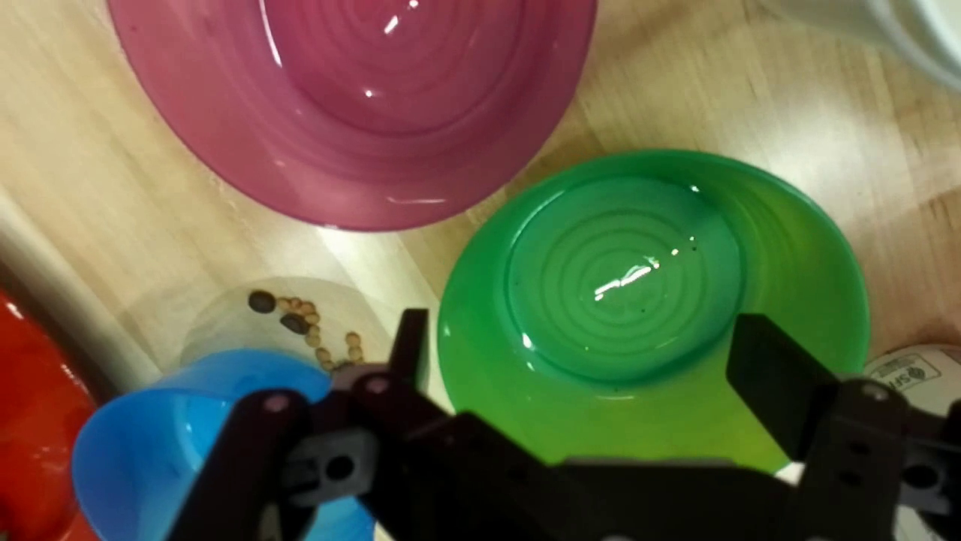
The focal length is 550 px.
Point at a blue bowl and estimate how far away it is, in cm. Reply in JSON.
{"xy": [143, 443], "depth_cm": 22.9}
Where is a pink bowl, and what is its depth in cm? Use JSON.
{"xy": [375, 173], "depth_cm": 17.5}
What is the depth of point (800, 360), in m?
0.129
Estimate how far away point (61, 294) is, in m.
0.229
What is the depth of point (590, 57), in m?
0.171
